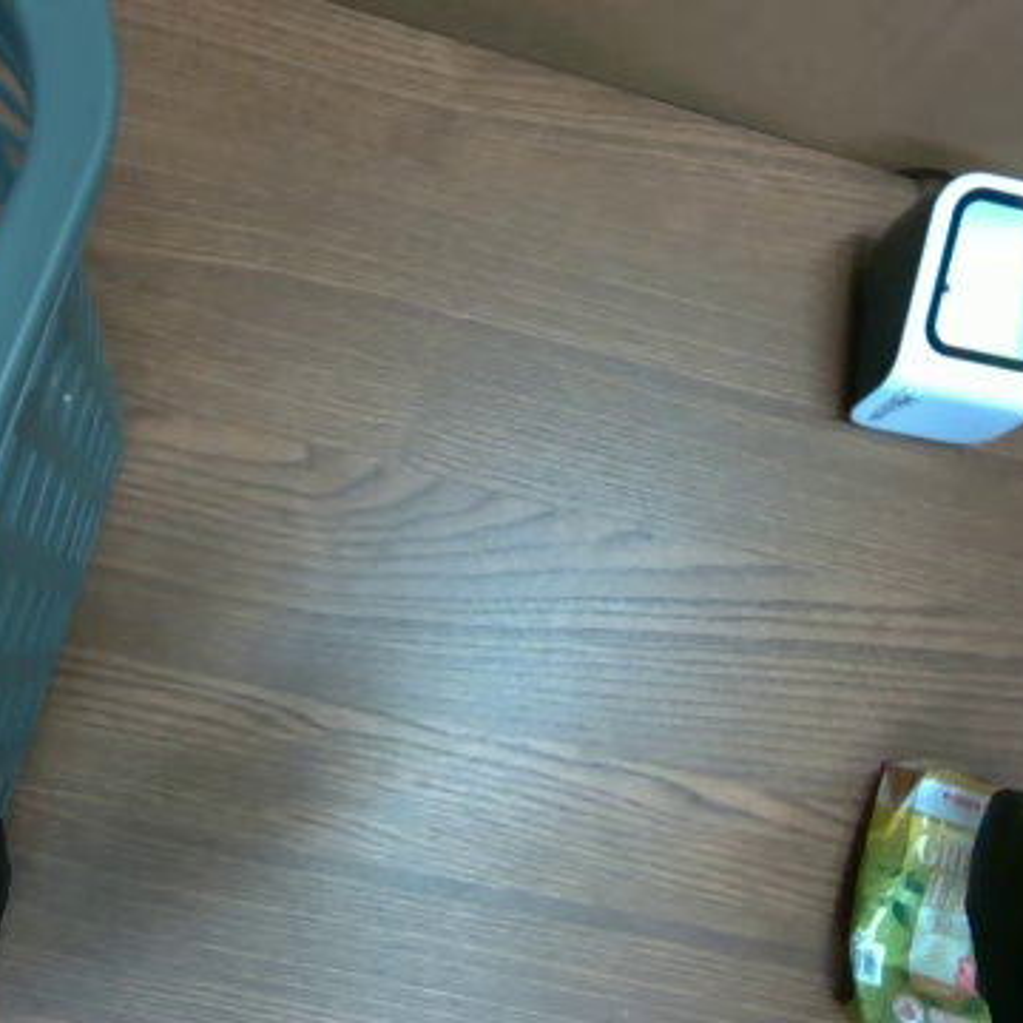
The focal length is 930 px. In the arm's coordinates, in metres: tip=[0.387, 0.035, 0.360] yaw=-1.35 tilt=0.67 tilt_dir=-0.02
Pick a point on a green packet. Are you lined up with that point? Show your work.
Green packet: at (907, 942)
Going straight down, the gripper lands at: (331, 727)
Gap right in the picture ≈ 0.277 m
Gap up in the picture ≈ -0.100 m
Picture right, in the arm's axes = (cos(yaw), sin(yaw)) = (cos(-1.35), sin(-1.35)) = (0.219, -0.976)
Picture up, in the arm's axes = (-sin(yaw), cos(yaw)) = (0.976, 0.219)
Move = gap right × picture right + gap up × picture up = 0.277 × (0.219, -0.976) + (-0.100) × (0.976, 0.219) = (-0.037, -0.292) m
Goal = tip + move = (0.387, 0.035) + (-0.037, -0.292) = (0.350, -0.257) m
Length of the move = √((-0.037)² + (-0.292)²) = 0.294 m
Lined up (within 0.02 m)? 0.294 ≥ 0.02, so no
